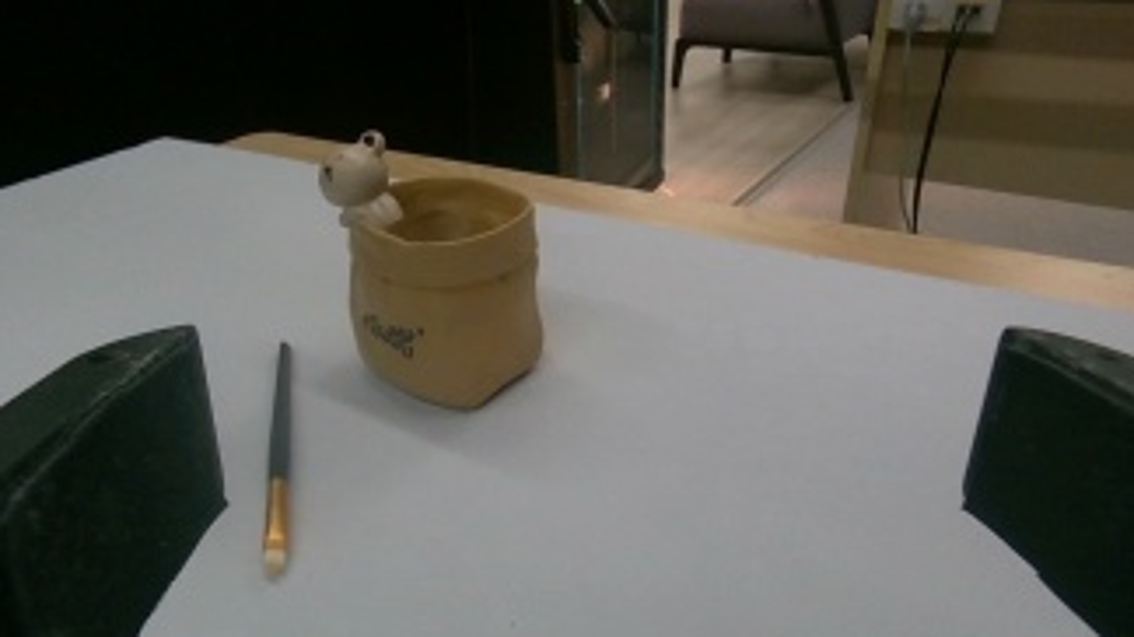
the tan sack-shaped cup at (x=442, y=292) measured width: 8 cm
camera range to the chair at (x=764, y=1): 302 cm
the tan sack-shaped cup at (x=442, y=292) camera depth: 29 cm
